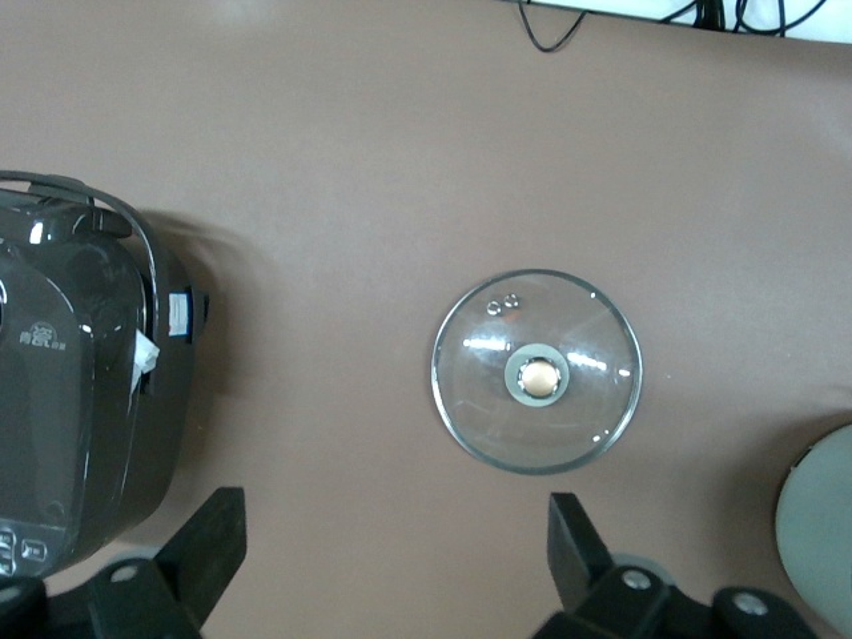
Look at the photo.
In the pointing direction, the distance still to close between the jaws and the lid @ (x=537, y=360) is 39.2 centimetres.
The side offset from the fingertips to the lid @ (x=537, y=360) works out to 12.5 centimetres to the right.
